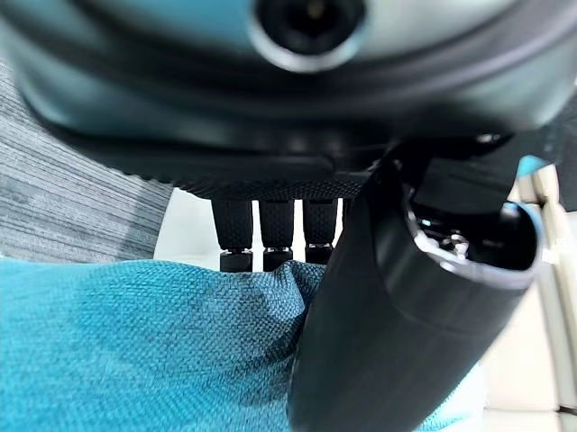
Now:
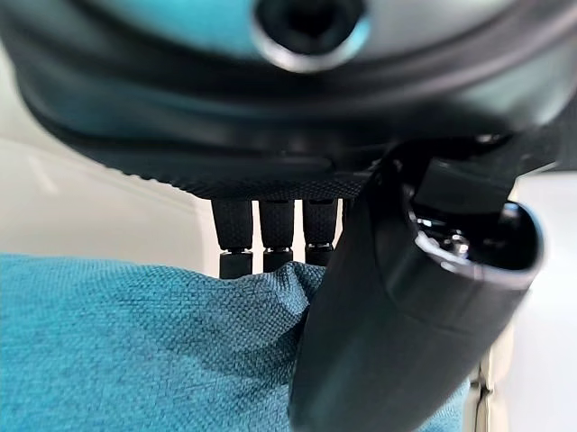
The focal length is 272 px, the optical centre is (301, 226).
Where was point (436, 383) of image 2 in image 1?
on the gripper
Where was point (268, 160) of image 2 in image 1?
on the gripper
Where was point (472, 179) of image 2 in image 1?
on the gripper
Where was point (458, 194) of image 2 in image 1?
on the gripper
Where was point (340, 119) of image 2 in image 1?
on the gripper
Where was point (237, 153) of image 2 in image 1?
on the gripper
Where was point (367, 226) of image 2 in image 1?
on the gripper
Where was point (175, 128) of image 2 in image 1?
on the gripper
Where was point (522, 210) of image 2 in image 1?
on the gripper
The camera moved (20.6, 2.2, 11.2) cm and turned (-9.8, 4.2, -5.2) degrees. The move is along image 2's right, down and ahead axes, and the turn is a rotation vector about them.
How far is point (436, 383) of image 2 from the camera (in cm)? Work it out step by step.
Same point in image 1: it moves with the camera, so can't triangulate
Depth by eye ≈ 8.1 cm
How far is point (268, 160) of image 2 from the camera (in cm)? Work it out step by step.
Same point in image 1: it moves with the camera, so can't triangulate
Depth by eye ≈ 7.2 cm
